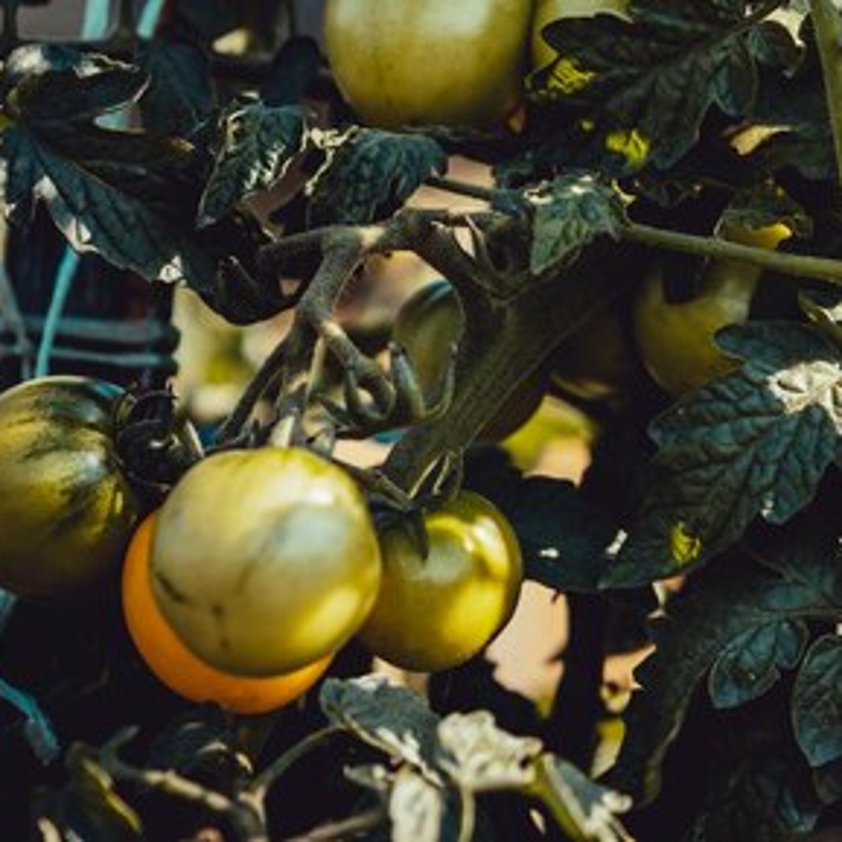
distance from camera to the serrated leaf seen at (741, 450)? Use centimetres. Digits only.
80.5

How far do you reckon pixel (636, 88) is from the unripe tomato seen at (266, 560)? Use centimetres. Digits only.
19.3

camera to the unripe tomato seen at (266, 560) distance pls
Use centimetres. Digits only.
72.6

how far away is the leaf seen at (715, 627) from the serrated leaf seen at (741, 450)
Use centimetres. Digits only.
6.6

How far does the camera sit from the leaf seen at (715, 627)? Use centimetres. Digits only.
83.7

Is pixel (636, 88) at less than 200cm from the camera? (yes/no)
Yes.

